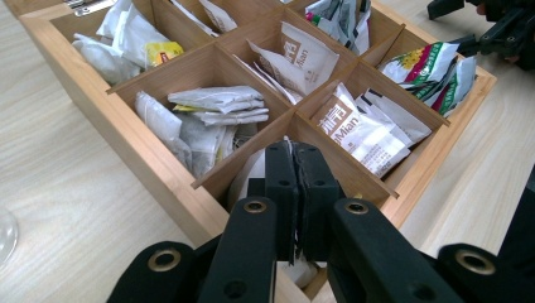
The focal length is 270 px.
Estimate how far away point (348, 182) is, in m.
0.16
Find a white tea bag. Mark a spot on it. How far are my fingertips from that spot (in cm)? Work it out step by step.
Where the fingertips would meet: at (290, 169), depth ≈ 11.4 cm
White tea bag: at (162, 123), depth ≈ 14.0 cm
Forward = object depth − fingertip depth = 14.0 − 11.4 = 2.6 cm
Right of the fingertips ≈ -6.4 cm
Down from the fingertips ≈ -2.2 cm
Straight-line distance = √(forward² + right² + down²) = √(2.6² + (-6.4)² + (-2.2)²) = 7.2 cm
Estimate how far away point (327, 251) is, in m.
0.08
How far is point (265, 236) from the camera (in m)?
0.06
